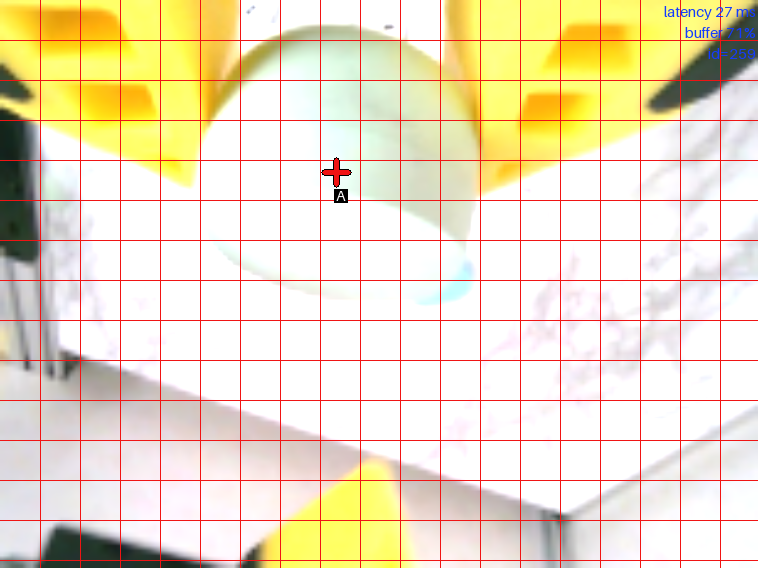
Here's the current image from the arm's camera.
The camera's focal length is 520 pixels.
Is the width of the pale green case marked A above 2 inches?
no

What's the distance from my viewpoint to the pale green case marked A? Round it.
roughly 2 inches

